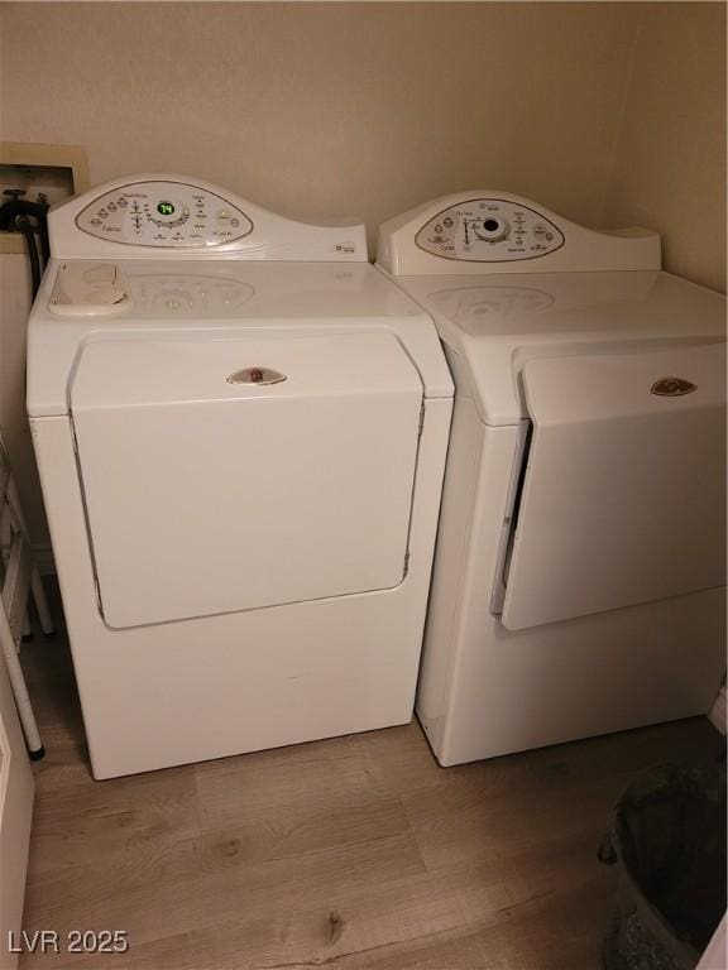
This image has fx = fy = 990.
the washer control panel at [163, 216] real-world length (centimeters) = 37
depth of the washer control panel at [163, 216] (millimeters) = 2115
